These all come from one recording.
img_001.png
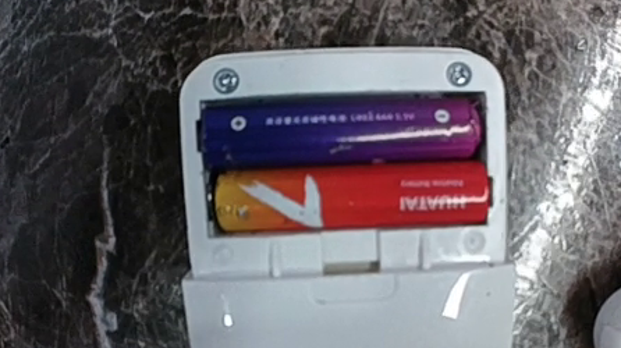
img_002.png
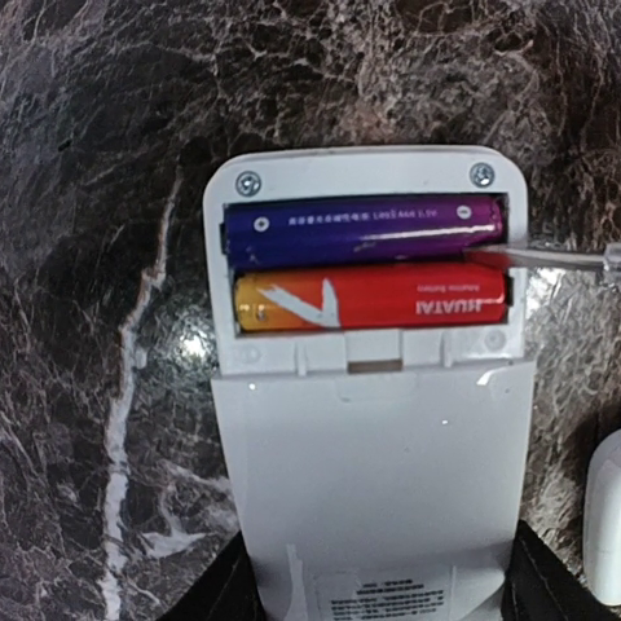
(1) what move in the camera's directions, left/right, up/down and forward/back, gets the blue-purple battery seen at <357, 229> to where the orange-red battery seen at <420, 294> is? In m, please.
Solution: 0.010 metres right; 0.010 metres down; 0.002 metres forward.
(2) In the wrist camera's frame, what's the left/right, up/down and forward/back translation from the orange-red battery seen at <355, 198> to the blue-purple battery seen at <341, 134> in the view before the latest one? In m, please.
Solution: 0.002 metres left; 0.010 metres up; 0.001 metres back.
